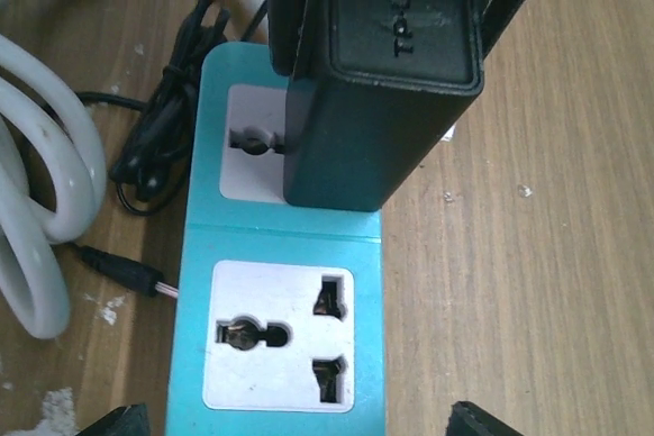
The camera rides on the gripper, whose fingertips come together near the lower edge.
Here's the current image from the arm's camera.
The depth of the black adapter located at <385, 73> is 6.6 cm.
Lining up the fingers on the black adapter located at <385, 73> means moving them 1.3 cm to the right and 7.1 cm up.
